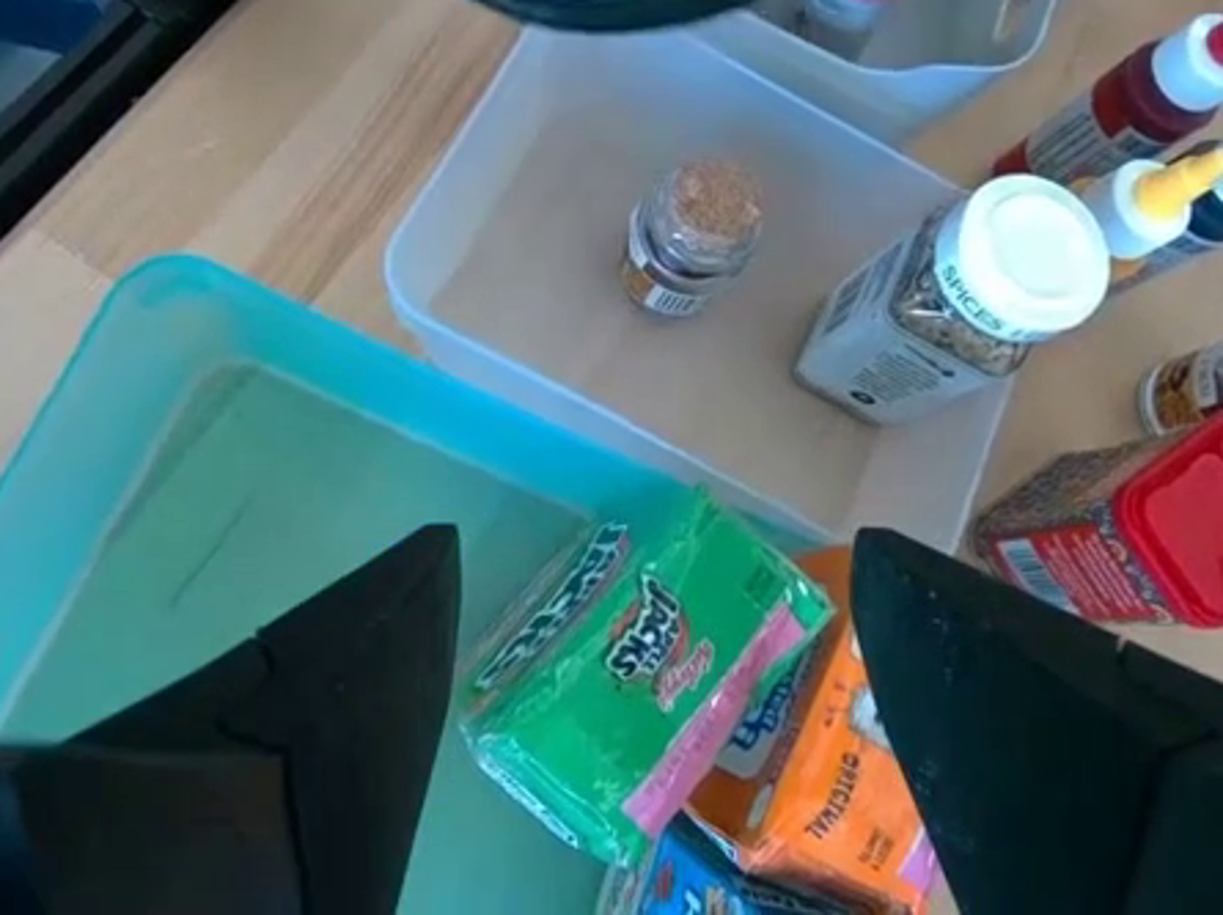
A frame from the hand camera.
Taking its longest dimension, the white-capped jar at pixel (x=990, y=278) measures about 0.107 metres.
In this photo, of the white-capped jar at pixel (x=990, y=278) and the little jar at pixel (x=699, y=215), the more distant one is the little jar.
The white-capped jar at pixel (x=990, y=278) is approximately 0.048 metres in width.
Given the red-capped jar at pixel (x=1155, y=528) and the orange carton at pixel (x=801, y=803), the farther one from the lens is the red-capped jar.
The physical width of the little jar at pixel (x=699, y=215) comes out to 0.038 metres.
